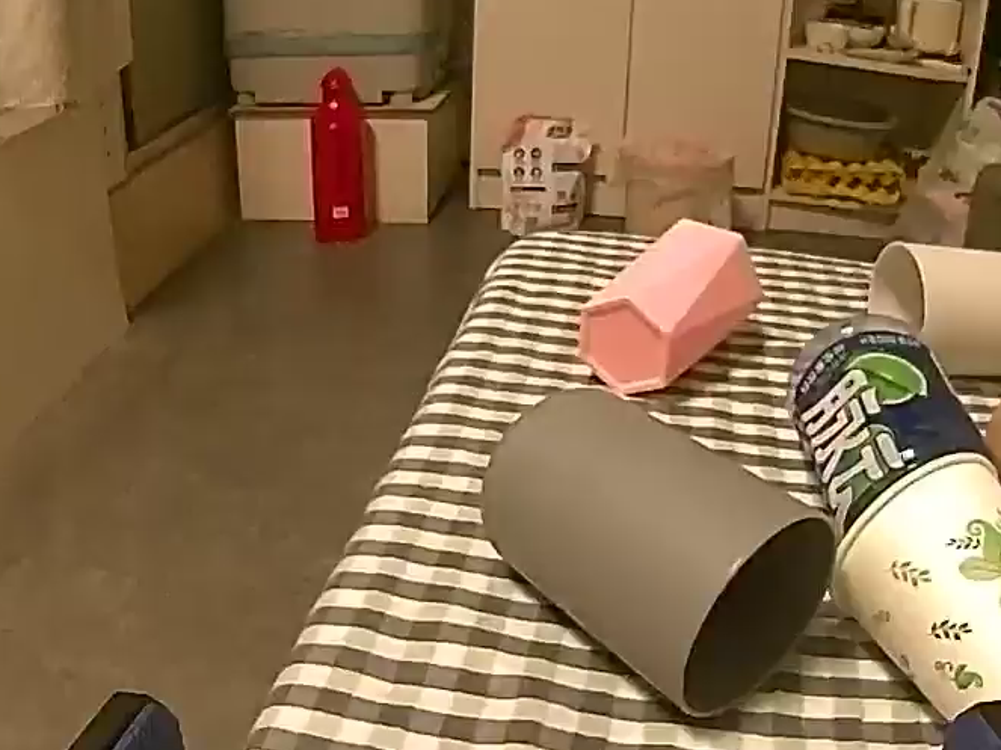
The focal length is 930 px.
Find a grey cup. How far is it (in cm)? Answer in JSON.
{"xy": [656, 565], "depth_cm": 25.2}
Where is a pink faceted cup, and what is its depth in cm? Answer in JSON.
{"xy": [671, 308], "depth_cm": 42.4}
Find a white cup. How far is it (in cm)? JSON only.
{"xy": [973, 308], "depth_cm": 44.1}
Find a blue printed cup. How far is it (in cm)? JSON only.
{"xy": [874, 406], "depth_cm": 32.4}
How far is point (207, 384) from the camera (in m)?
1.441
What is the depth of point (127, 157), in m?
1.600
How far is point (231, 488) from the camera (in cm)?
120.8
